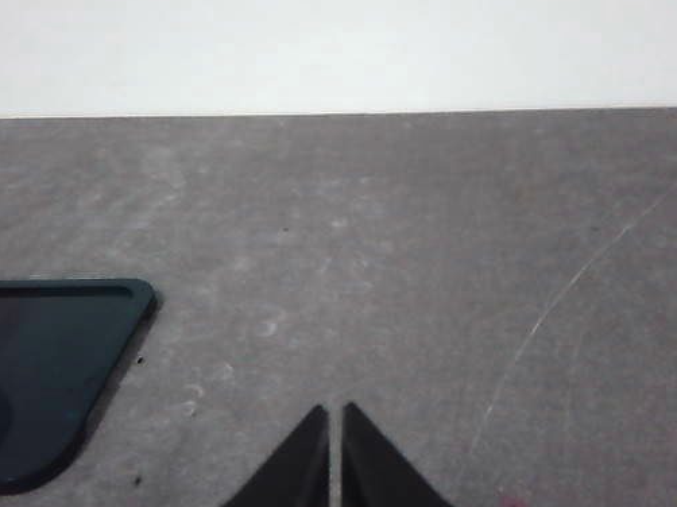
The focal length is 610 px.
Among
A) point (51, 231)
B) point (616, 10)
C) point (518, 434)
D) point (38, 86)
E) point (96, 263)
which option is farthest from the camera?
point (38, 86)

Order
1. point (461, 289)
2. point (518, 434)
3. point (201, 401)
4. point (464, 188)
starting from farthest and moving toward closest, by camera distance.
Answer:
point (464, 188) → point (461, 289) → point (201, 401) → point (518, 434)

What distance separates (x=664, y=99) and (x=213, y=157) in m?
0.480

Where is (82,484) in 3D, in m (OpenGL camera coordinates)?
(-0.111, -0.100, -0.260)

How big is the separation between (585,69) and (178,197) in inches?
17.51

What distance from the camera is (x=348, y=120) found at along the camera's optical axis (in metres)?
0.679

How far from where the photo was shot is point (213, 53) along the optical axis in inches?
26.78

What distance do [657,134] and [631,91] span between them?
0.085 metres

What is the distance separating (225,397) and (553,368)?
0.168 metres

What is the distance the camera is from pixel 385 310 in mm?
364

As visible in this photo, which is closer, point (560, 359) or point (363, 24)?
point (560, 359)

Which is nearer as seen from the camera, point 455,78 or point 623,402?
point 623,402

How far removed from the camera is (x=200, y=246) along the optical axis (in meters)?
0.443

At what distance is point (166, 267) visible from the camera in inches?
16.43

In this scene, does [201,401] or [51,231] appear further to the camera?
[51,231]

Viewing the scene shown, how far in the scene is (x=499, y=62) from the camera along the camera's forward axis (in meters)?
0.660

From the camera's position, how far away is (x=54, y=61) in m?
0.699

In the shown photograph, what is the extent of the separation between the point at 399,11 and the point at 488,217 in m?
0.292

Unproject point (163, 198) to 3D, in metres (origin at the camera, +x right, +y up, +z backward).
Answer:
(-0.148, 0.046, -0.517)

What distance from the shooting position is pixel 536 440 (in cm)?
27.2

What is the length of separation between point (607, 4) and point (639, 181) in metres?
0.224

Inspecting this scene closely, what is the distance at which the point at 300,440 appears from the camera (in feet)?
0.339

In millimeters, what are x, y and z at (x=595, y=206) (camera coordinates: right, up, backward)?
(196, 35, -471)
